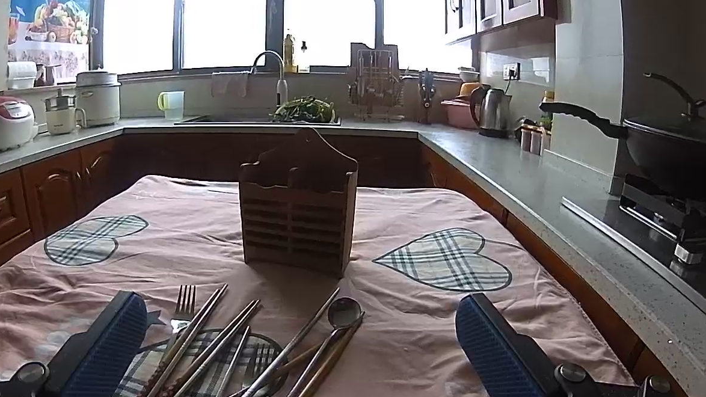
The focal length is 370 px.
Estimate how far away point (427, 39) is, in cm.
214.0
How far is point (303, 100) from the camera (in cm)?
191.4
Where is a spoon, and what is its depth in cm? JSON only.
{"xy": [343, 310], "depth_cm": 36.7}
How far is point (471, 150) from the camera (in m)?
1.129
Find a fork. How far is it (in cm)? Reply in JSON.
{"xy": [183, 315], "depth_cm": 38.1}
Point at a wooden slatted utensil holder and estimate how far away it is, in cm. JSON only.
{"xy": [296, 195], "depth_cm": 46.7}
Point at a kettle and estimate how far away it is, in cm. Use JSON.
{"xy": [494, 114], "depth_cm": 150.7}
